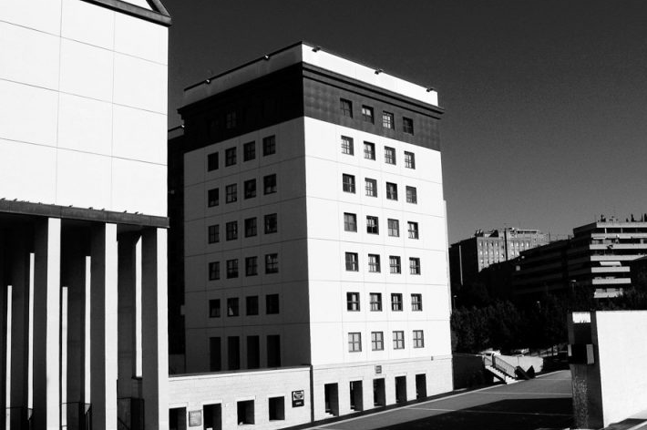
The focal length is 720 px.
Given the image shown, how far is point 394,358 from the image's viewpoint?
53.6 meters

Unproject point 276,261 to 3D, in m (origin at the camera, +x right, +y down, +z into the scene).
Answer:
(-3.30, 3.32, 50.78)

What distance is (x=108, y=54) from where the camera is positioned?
35792 millimetres

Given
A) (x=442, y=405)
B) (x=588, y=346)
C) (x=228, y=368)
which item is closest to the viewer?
(x=588, y=346)

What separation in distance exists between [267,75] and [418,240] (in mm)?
17765

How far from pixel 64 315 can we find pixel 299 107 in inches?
829

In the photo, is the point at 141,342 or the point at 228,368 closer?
the point at 141,342

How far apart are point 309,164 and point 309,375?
46.7 feet

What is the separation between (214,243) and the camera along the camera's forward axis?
5565cm

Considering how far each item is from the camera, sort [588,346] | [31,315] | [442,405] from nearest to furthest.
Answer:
[588,346] → [31,315] → [442,405]

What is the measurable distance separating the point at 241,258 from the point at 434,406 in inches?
707

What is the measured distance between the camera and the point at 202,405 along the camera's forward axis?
1579 inches

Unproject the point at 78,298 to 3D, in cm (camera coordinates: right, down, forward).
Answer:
(-1271, 434, 3779)

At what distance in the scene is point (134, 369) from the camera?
3698cm

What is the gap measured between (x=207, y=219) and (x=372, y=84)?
16606 millimetres

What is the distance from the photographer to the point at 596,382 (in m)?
32.1

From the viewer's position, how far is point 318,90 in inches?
2007

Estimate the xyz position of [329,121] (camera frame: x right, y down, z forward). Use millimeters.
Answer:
(439, -6715, 51434)

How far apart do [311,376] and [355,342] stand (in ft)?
17.0

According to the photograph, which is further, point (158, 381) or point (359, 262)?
point (359, 262)

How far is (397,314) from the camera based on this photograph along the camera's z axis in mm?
54516

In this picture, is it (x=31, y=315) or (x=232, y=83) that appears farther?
(x=232, y=83)

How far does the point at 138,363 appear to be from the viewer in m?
37.2
